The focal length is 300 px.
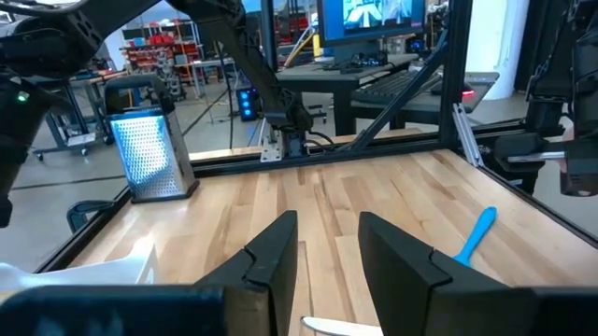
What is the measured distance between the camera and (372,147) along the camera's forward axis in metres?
0.714

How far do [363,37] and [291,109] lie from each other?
0.562m

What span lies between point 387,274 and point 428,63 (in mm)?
663

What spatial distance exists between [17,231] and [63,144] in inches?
73.33

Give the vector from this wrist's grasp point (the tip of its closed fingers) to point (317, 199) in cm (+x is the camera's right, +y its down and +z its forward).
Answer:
(1.9, 3.3, 44.8)

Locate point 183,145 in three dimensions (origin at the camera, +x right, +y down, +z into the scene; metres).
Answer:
(-0.243, -0.053, 0.623)

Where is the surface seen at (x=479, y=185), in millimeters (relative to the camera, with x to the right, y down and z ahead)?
(322, 26, 544)

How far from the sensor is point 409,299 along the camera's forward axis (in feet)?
0.221

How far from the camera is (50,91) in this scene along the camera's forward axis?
320 millimetres

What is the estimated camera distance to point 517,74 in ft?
12.433

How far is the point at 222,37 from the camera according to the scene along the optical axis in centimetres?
49.9

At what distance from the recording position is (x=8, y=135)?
0.279 metres

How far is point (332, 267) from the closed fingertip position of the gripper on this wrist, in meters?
0.305

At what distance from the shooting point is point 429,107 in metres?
0.822

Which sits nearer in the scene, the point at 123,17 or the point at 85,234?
the point at 123,17

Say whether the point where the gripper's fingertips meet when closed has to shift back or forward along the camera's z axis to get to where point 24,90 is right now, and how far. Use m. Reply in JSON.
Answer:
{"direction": "forward", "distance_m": 0.180}

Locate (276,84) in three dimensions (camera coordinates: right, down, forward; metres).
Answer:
(-0.052, -0.176, 0.618)

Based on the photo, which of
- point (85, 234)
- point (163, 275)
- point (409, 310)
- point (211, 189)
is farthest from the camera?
point (211, 189)

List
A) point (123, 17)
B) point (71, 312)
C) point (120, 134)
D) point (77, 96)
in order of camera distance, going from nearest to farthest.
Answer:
point (71, 312) → point (123, 17) → point (120, 134) → point (77, 96)

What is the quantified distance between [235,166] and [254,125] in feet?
11.280

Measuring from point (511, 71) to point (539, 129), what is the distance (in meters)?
3.735

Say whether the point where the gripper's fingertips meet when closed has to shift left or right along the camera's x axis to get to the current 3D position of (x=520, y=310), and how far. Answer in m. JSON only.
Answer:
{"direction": "right", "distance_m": 0.018}

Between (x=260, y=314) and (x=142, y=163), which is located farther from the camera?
(x=142, y=163)

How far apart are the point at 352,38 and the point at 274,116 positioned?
53.4cm

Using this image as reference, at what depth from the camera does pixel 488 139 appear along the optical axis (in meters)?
0.708

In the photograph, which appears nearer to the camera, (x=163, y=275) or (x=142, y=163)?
(x=163, y=275)

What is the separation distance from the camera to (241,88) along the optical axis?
420.0cm
